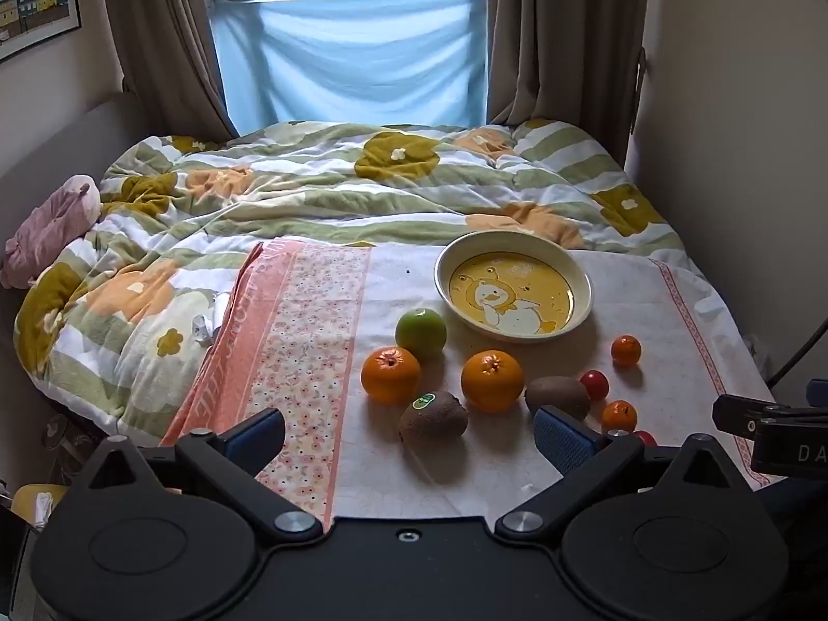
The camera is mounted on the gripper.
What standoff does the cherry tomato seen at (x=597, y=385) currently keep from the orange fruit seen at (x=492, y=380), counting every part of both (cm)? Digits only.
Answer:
7.3
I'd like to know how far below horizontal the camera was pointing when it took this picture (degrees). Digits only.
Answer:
46
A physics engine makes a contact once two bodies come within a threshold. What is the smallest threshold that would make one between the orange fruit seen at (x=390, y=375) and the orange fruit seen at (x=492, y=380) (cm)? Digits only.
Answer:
4.1
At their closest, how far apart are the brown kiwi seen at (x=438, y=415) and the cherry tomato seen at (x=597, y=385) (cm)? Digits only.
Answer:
13.2
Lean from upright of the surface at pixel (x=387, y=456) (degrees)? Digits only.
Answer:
90
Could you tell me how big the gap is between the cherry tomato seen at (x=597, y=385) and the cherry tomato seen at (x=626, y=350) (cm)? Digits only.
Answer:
4.2
